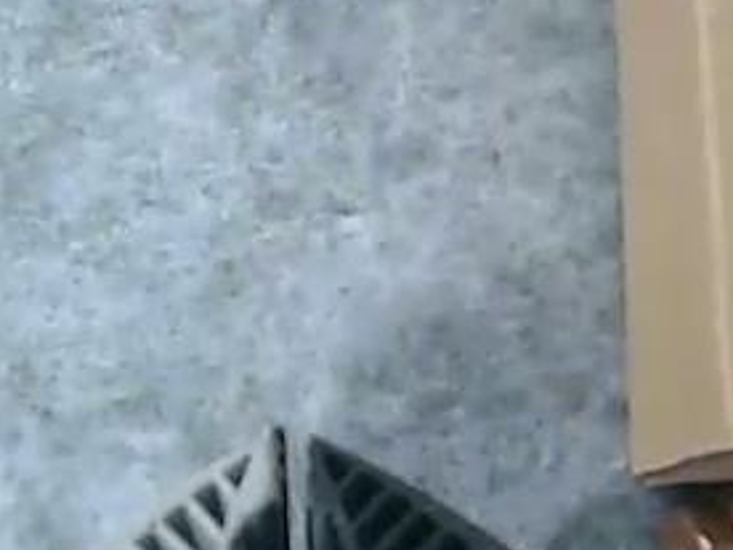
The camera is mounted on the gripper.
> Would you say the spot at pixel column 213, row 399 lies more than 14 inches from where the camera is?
No.
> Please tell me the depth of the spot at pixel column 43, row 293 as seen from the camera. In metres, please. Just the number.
0.162
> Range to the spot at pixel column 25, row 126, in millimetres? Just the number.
168
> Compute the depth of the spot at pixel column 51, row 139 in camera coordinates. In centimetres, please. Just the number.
16.7
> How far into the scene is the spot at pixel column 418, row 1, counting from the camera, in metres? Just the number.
0.176
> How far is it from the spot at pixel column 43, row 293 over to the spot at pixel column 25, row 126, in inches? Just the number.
0.9
